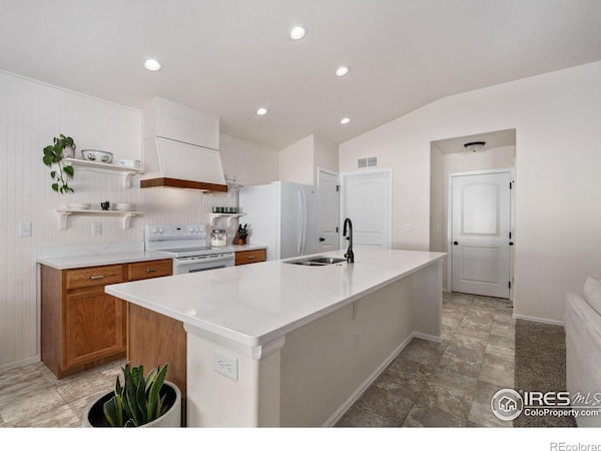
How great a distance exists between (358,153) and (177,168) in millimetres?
2909

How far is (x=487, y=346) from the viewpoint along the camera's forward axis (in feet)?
9.19

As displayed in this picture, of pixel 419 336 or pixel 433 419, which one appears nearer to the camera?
pixel 433 419

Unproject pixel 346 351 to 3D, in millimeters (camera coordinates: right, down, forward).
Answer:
(266, 740, 1827)

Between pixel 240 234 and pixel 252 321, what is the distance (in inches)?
130

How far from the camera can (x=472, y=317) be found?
3698mm

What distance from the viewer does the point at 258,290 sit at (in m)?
1.38

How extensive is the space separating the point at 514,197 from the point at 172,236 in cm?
458

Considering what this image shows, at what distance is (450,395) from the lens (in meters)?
1.96

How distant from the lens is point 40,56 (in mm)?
2181

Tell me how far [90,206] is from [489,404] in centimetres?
336

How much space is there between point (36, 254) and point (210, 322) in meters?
2.41

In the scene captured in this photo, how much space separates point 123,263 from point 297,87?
7.86 feet

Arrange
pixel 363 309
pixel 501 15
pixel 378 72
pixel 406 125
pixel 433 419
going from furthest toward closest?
pixel 406 125
pixel 378 72
pixel 501 15
pixel 363 309
pixel 433 419

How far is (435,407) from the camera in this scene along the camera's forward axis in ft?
5.98

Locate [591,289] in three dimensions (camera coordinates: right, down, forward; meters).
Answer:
(1.41, 0.31, 1.53)

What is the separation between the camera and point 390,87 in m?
3.66

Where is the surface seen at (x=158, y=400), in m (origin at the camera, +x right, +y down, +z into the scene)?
(-0.51, 0.63, 1.10)

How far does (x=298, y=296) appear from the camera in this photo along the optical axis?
1.28 meters

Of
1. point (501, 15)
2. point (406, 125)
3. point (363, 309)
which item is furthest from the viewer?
point (406, 125)

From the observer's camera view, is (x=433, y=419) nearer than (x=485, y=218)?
Yes

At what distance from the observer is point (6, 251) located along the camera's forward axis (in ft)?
7.54

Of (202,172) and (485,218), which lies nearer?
(202,172)
